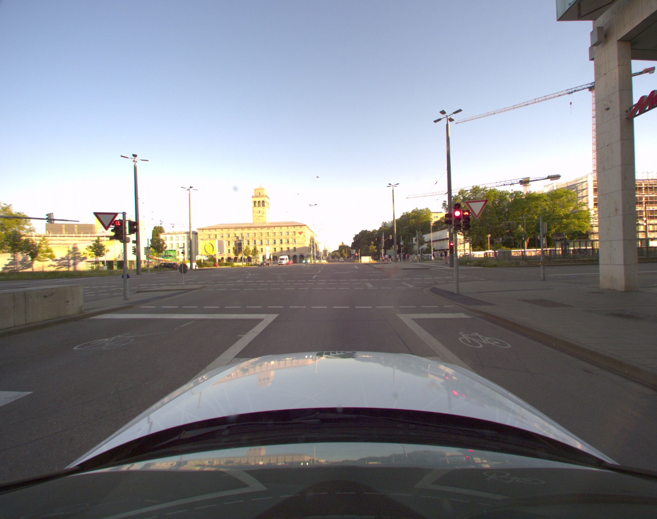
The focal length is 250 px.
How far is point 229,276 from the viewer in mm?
22726

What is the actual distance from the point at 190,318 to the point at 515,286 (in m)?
13.0

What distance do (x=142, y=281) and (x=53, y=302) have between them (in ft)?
56.9

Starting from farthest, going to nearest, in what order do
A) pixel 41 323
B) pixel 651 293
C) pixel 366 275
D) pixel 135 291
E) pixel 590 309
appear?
pixel 366 275 → pixel 135 291 → pixel 651 293 → pixel 590 309 → pixel 41 323

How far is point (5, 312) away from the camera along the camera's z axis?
520 cm

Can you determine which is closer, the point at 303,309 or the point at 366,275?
the point at 303,309

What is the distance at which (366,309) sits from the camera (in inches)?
293

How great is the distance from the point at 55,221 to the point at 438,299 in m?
30.7

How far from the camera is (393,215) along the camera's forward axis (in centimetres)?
4598

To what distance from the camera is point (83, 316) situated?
21.1 ft

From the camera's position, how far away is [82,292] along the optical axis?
6722 mm

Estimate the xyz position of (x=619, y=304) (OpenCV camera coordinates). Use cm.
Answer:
(827, 132, 711)

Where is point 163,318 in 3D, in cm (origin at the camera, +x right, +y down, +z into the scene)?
(-446, 156, 646)

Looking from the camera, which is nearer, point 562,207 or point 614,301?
point 614,301

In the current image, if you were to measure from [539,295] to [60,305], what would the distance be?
14.4 meters

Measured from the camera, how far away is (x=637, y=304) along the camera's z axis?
7.00 m

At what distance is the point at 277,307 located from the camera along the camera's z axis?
7687 mm

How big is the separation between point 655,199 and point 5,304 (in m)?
122

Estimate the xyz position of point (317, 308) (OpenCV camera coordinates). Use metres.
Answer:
(-0.48, 1.52, 7.44)

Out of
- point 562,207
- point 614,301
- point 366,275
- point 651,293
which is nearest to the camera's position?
point 614,301

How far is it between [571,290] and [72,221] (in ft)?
118

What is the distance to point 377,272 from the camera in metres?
22.0

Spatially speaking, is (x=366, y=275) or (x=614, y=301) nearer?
(x=614, y=301)
